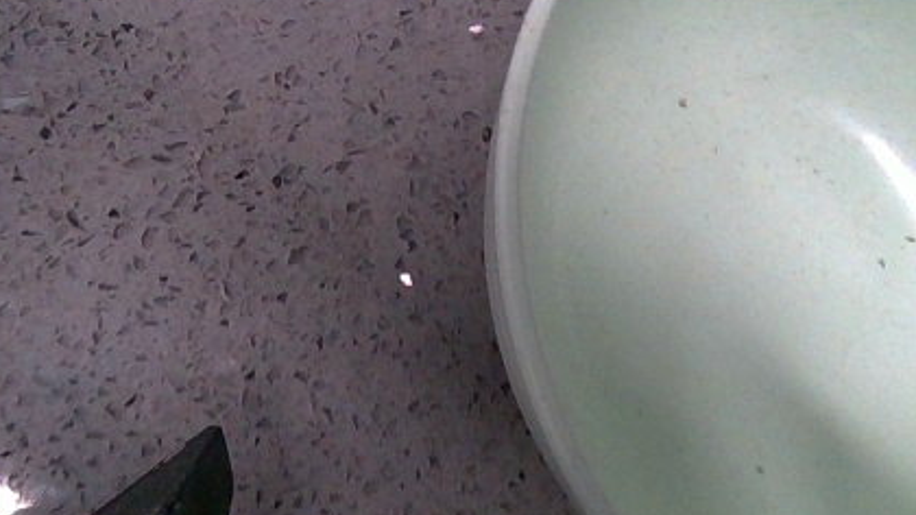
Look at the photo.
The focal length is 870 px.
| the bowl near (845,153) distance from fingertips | 10 cm |
